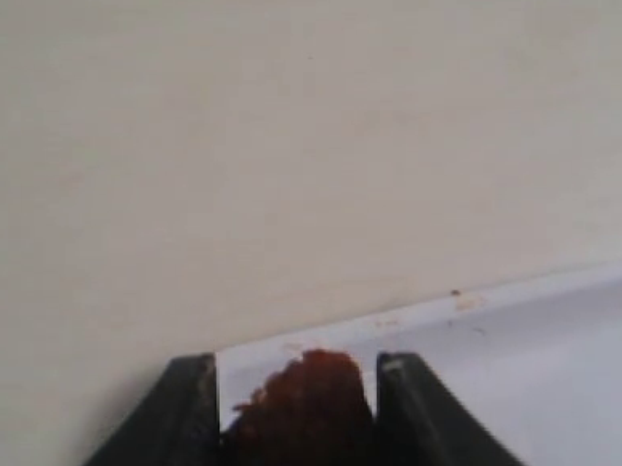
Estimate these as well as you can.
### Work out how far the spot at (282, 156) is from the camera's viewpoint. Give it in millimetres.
259 millimetres

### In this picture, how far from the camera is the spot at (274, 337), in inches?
9.0 inches

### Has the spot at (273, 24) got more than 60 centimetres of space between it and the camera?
No

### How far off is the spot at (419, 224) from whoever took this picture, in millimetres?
263 millimetres

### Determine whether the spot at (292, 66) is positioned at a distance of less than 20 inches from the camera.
Yes

